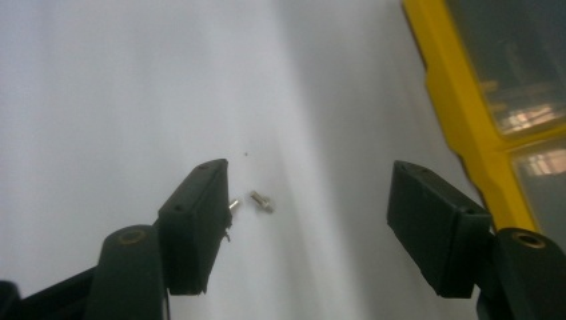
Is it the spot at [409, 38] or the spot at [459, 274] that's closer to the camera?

spot at [459, 274]

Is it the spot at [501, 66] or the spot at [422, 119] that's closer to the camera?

spot at [501, 66]

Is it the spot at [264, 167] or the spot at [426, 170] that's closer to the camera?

spot at [426, 170]

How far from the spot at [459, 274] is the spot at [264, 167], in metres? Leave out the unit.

0.113

